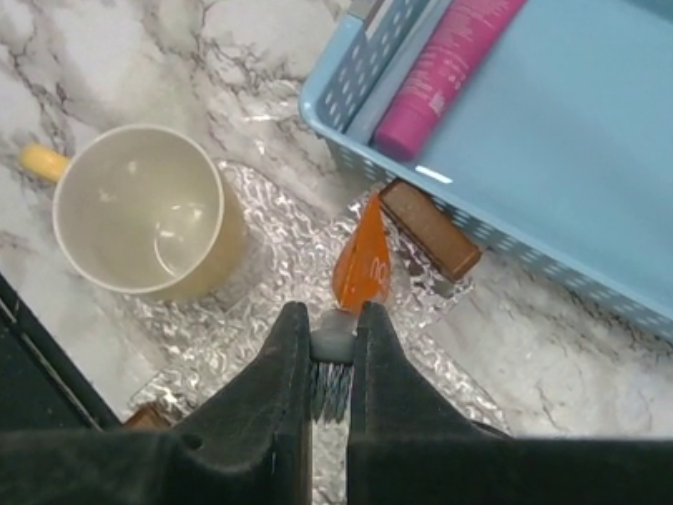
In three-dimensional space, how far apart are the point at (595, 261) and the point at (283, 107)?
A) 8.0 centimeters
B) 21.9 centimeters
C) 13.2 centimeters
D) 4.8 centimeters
B
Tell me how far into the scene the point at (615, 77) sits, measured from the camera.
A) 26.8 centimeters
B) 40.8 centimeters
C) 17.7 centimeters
B
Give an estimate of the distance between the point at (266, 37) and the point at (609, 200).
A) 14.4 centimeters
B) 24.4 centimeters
B
